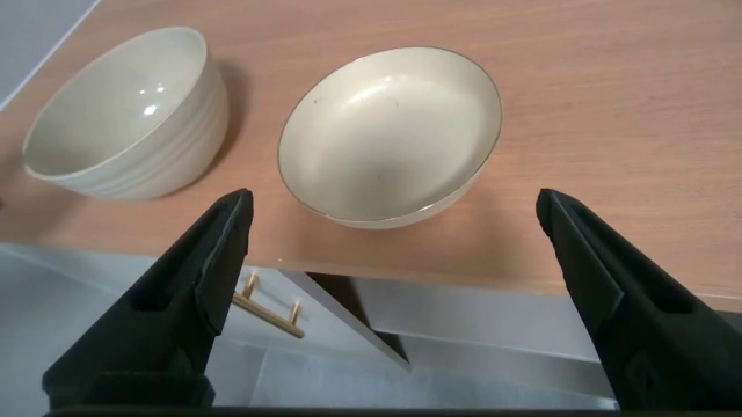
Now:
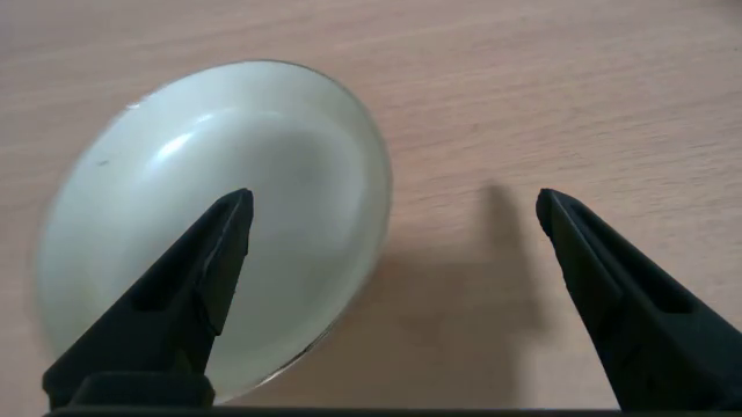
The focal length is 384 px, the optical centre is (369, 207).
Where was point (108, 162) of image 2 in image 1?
[317, 102]
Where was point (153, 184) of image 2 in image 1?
[339, 120]
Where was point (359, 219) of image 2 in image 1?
[475, 154]
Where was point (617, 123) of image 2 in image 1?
[684, 109]
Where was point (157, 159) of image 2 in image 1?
[344, 105]
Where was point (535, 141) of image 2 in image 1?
[614, 117]
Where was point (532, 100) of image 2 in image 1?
[619, 89]
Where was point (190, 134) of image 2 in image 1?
[366, 92]
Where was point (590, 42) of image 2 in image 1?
[679, 51]
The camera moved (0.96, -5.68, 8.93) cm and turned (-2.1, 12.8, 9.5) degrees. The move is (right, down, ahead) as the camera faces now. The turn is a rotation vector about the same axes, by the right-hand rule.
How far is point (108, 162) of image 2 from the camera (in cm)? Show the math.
Same point in image 1: (317, 102)
Lens distortion: small
With the camera's turn undone = (317, 102) rotated by (2.1, -12.8, -9.5) degrees = (205, 98)
Shift in x = 205 - 108 = 97 px
Pixels from centre = 205 - 369 = -164 px
Depth = (focal length * move right - pixels from centre * move ahead) / shift = (384 * 0.96 - (-164) * 8.93) / 97 = (368.64 - (-1464.52)) / 97 = 1833.16 / 97 = 18.9 cm
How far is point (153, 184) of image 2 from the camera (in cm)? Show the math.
Same point in image 1: (339, 120)
Lens distortion: small
With the camera's turn undone = (339, 120) rotated by (2.1, -12.8, -9.5) degrees = (233, 114)
Shift in x = 233 - 153 = 80 px
Pixels from centre = 233 - 369 = -136 px
Depth = (focal length * move right - pixels from centre * move ahead) / shift = (384 * 0.96 - (-136) * 8.93) / 80 = (368.64 - (-1214.48)) / 80 = 1583.12 / 80 = 19.8 cm
